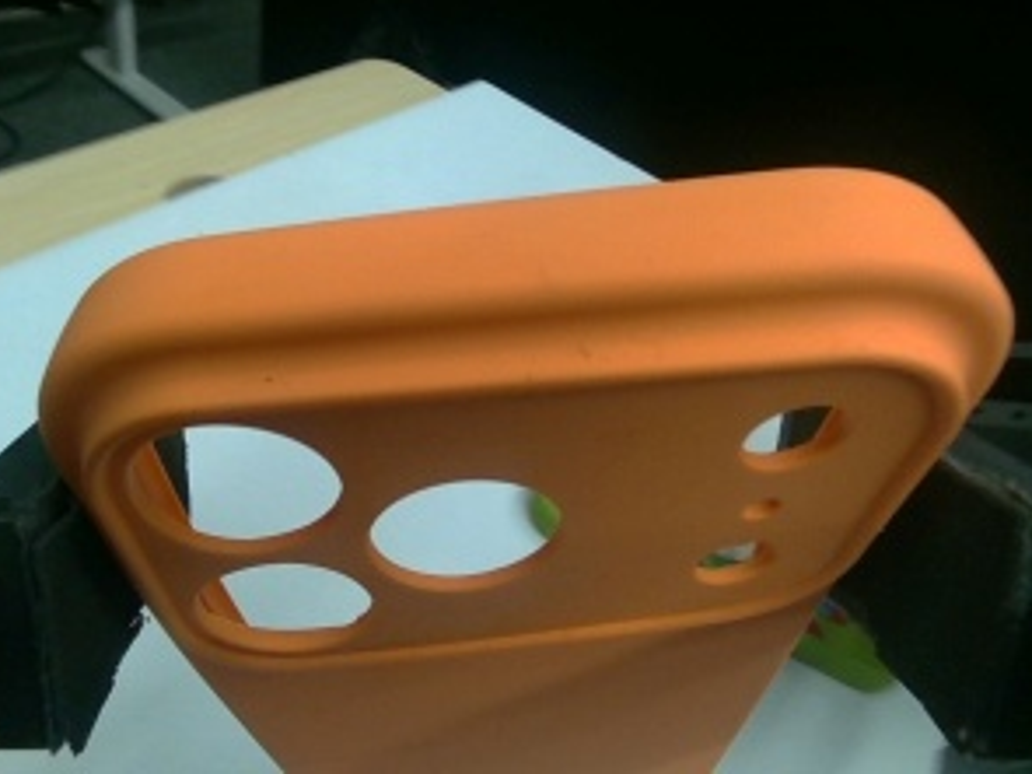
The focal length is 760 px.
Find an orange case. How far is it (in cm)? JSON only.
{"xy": [554, 344], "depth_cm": 5.3}
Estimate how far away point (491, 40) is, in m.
1.293
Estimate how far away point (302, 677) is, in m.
0.084
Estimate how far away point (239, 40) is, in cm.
206.7
